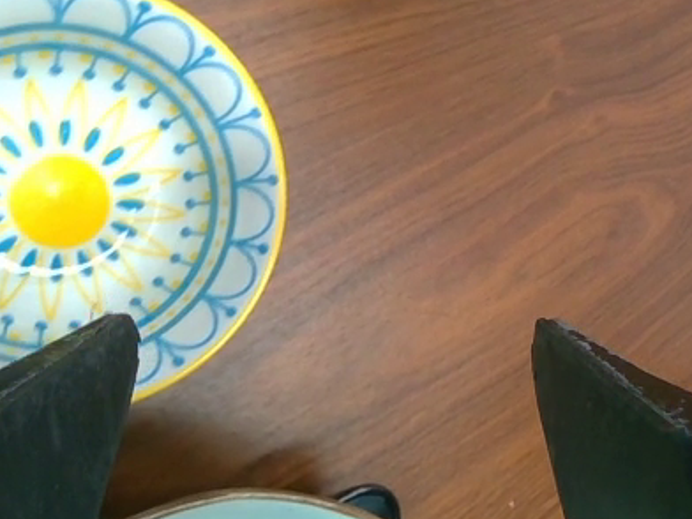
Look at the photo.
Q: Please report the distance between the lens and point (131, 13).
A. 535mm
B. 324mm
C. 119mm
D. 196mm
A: D
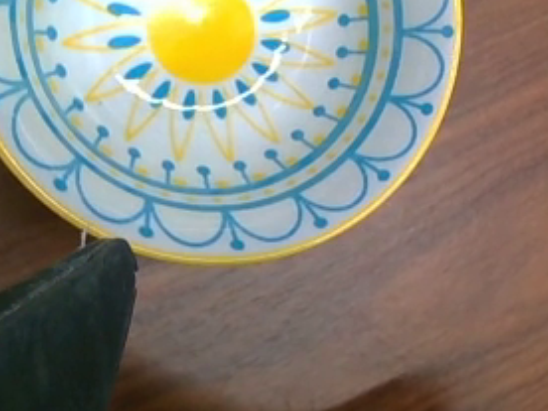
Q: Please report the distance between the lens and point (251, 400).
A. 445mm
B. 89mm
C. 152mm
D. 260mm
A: D
